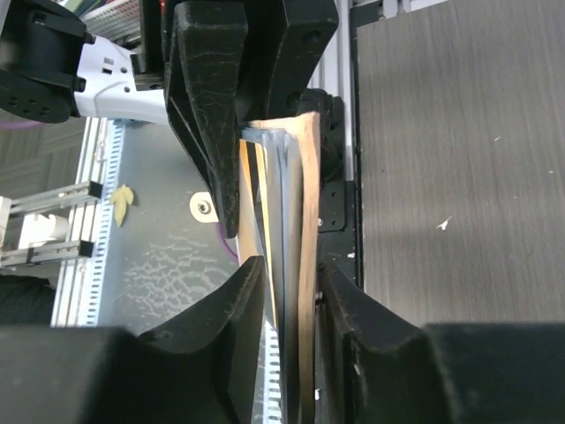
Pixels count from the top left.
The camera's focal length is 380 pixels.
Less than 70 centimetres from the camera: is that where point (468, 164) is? Yes
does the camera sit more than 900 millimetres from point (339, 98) No
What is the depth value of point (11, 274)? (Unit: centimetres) Around 84 centimetres
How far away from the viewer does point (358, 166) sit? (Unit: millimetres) Around 523 millimetres
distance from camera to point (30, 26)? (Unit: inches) Around 13 inches
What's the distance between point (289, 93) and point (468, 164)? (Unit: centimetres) Around 36 centimetres
